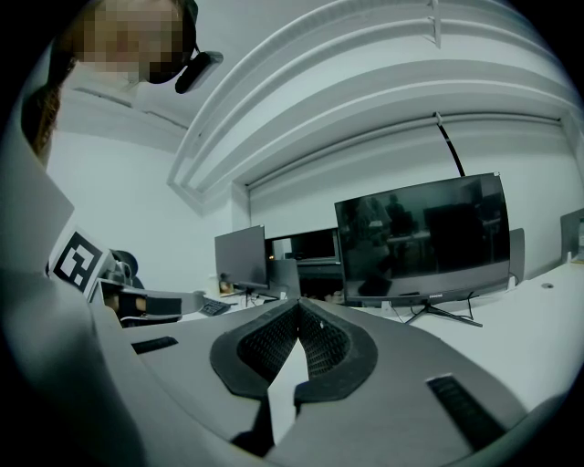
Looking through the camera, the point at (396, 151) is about 67.4 cm away.
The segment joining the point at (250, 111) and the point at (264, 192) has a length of 72.9 cm.
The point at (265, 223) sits 125.0 cm from the camera.
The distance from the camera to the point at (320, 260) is 104.8 cm.
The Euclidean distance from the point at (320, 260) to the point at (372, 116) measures 104.8 cm.
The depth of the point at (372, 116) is 61.5 cm.
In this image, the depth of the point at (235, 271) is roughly 86.2 cm.
